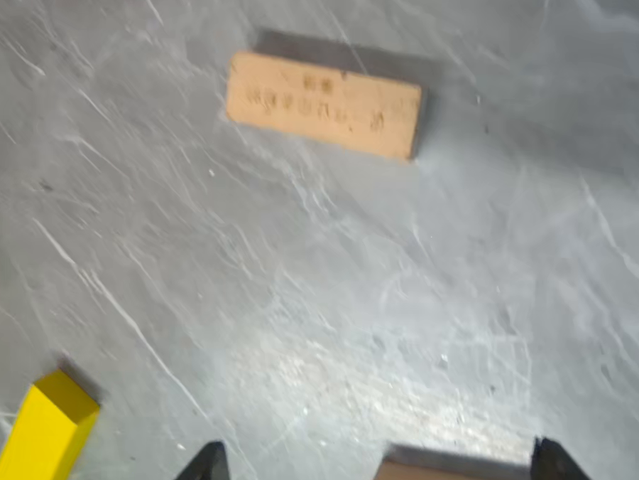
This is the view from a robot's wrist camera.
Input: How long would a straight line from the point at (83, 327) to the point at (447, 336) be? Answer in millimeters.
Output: Best guess: 178 millimeters.
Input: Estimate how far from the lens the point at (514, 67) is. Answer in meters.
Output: 0.16 meters or so.
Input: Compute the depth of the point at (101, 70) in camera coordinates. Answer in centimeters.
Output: Roughly 22 centimeters.
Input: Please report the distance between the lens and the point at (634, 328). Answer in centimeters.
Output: I'd say 16 centimeters.
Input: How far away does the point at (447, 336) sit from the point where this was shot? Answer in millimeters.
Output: The depth is 184 millimeters.
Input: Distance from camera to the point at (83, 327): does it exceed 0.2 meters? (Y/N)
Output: Y
